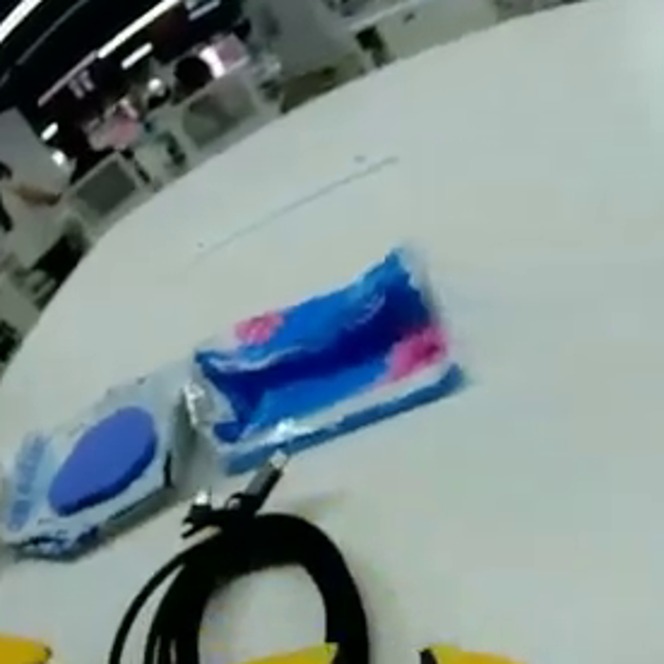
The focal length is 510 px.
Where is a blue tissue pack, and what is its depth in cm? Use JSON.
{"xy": [354, 357], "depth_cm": 24.6}
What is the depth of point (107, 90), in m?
2.57
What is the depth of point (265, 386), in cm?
25.8
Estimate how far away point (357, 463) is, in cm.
21.4
